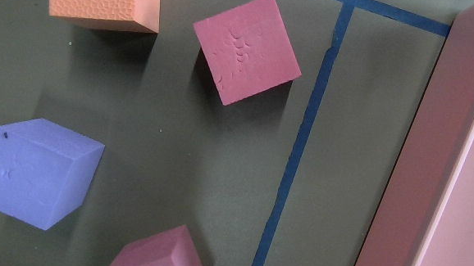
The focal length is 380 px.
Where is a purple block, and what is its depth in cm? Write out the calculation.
Location: (45, 162)
Endpoints: (16, 218), (55, 124)
Size in the image = sqrt((55 - 16)^2 + (218 - 124)^2) = 102 px
Physical size ≈ 8.2 cm
Depth = focal length * physical size / size in the image = 380 * 8.2 / 102 = 30.5 cm
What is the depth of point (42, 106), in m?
0.333
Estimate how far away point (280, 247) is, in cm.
34.7
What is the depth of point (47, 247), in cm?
34.8
